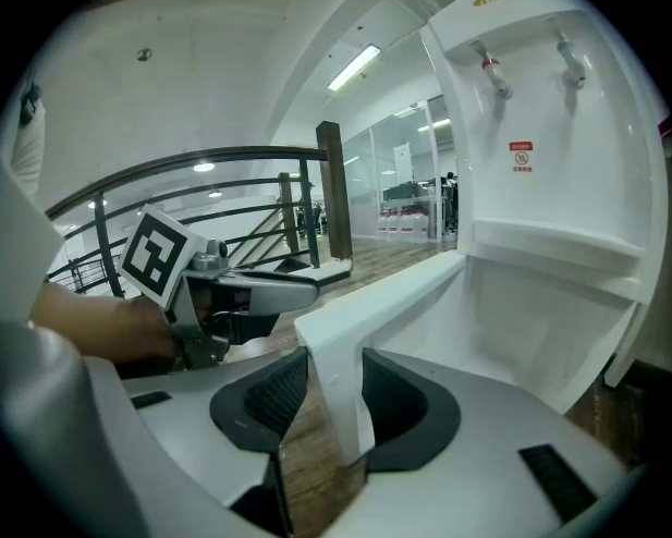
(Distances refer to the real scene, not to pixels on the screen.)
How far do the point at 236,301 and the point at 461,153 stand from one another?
35.1cm

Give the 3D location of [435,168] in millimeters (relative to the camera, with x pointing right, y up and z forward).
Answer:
(1521, 1552, 2079)

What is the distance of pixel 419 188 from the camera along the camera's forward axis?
2.432m

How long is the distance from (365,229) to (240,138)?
4.388 meters

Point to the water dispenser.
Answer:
(549, 154)

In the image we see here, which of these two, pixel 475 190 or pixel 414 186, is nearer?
pixel 475 190

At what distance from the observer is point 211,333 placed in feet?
0.434

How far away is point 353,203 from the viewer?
380.6 cm

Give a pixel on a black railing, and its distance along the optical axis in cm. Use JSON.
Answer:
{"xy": [199, 162], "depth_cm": 71.6}

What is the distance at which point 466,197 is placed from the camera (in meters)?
0.199

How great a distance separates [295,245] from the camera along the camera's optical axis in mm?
2560

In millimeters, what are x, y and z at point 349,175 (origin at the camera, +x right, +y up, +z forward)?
(317, 2254, 3666)

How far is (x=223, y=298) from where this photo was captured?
0.135 metres

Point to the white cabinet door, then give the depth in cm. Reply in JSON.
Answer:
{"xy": [342, 315], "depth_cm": 12.1}

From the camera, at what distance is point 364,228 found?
3.727 m

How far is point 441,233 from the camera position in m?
2.351

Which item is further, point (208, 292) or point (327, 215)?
point (327, 215)

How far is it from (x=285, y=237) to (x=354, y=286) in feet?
5.966

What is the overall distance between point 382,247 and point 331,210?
1.263 meters

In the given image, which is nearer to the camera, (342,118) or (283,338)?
(283,338)
